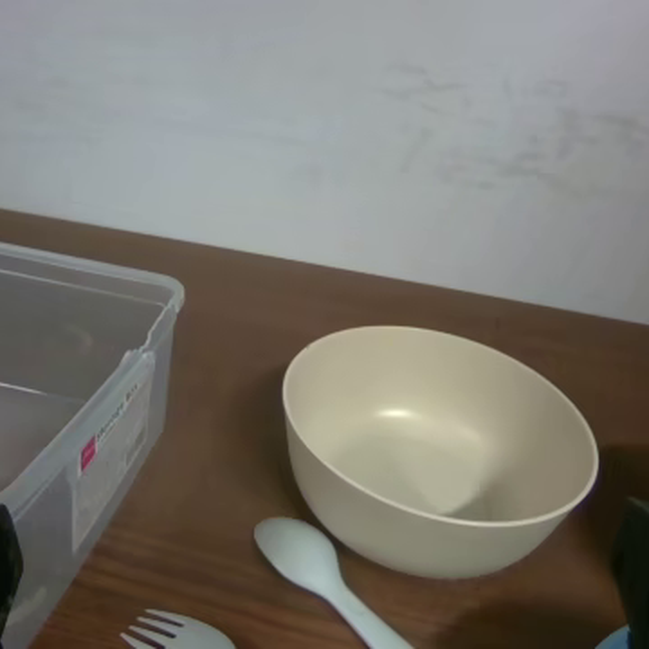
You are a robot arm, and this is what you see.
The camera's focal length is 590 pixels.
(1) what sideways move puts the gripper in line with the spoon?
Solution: My estimate is 0.003 meters left.
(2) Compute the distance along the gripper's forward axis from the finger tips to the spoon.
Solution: Close to 0.149 meters.
